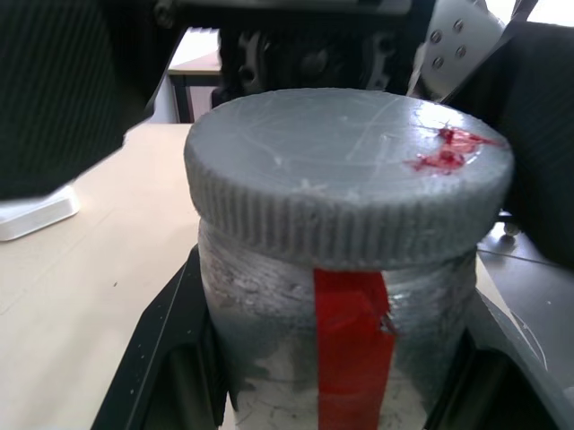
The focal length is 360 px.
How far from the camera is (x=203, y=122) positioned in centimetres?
6.4

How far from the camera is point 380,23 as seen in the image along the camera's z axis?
3.37 inches

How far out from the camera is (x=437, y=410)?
65mm

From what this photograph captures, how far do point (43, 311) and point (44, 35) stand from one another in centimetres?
28.6

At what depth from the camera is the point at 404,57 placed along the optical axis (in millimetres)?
90

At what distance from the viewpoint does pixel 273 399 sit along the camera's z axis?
6.1 centimetres

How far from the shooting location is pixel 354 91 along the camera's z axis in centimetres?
7.4

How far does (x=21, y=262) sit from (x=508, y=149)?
396 millimetres

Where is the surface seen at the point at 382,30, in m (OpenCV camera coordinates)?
(0.024, -0.045, 0.086)

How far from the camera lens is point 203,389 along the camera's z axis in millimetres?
62

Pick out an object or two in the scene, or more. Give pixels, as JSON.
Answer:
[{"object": "lid", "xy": [350, 179]}]

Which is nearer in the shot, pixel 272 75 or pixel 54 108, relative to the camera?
pixel 54 108

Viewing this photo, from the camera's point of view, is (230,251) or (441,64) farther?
(441,64)

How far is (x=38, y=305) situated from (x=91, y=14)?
0.293 meters

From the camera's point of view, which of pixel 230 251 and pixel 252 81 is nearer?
pixel 230 251

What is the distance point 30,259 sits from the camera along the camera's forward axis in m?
0.333

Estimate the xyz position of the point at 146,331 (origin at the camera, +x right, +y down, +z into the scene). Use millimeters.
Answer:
(-24, 20, 61)
